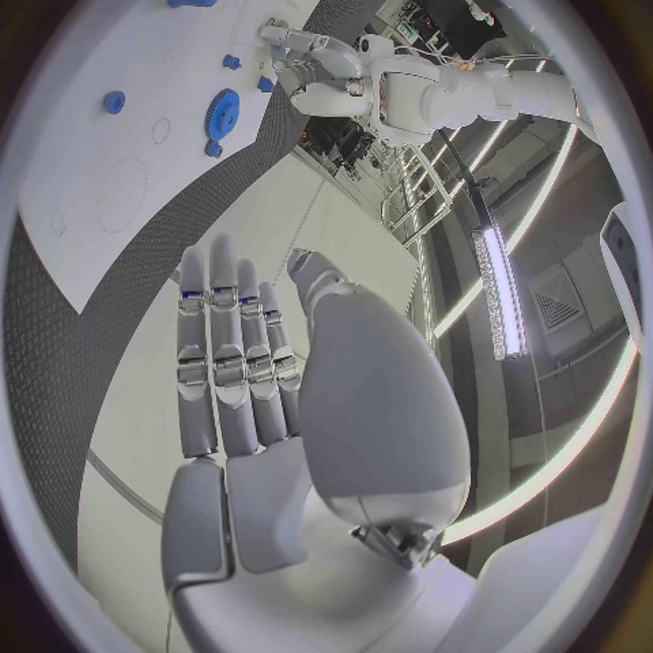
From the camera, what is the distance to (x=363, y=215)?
1326 millimetres

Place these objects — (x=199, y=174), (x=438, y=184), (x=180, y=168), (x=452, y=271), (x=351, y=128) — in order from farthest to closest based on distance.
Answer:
(x=452, y=271), (x=351, y=128), (x=438, y=184), (x=199, y=174), (x=180, y=168)

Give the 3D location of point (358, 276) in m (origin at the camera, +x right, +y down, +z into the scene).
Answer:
(0.292, -0.309, 1.386)

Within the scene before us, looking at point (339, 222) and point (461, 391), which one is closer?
point (339, 222)

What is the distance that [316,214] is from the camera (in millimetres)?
1244

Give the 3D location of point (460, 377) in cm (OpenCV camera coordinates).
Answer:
(173.5, 50.6, 186.3)

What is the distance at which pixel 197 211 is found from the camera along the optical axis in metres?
0.287

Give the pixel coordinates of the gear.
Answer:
(223, 110)

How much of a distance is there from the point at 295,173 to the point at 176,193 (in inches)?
47.06

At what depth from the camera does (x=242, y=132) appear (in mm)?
253

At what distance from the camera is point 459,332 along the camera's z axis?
2.036 m

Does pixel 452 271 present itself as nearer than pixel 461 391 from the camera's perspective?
No

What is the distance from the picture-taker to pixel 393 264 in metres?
1.459

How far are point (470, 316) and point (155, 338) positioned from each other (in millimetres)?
3093

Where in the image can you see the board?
[82, 163]

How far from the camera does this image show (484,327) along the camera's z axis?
1696 mm

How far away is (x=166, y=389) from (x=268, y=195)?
1.182 metres

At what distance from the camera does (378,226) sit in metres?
1.364

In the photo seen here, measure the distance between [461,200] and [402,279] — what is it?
7.114 ft
